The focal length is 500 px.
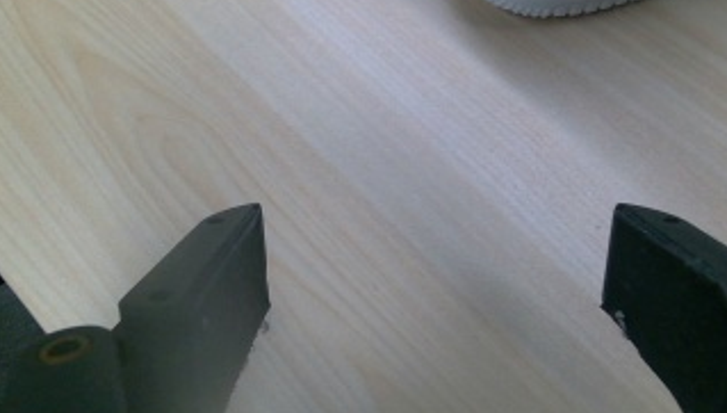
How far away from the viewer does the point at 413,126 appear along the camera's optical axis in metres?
0.167

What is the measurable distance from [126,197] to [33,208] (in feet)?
0.115

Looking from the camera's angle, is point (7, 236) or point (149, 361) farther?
point (7, 236)

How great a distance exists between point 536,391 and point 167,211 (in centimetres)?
13.4

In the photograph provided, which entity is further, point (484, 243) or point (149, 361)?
point (484, 243)

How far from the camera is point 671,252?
76 millimetres

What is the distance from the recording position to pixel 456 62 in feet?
0.554

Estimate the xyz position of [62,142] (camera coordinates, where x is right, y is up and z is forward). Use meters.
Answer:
(-0.109, 0.023, 0.186)

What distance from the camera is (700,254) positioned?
7.3 centimetres

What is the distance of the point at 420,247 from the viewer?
0.159 m

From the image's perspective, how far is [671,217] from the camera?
0.087m

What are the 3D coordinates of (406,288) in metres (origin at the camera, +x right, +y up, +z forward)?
(0.014, -0.026, 0.157)

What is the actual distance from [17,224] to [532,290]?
17.9 centimetres

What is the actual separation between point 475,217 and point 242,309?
0.091 meters

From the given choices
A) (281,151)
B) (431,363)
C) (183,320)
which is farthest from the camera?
(281,151)

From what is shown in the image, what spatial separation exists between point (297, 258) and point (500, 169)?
7.2cm

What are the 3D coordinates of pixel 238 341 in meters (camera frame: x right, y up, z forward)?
(-0.021, -0.023, 0.087)

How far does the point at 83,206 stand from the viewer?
0.180 meters

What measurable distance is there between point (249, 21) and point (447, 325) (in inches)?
5.06

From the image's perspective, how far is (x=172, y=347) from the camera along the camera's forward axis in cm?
6.8

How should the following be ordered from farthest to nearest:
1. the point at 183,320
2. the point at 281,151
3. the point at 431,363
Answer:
the point at 281,151
the point at 431,363
the point at 183,320

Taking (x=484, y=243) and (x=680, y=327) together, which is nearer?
(x=680, y=327)

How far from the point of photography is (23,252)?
0.589 feet
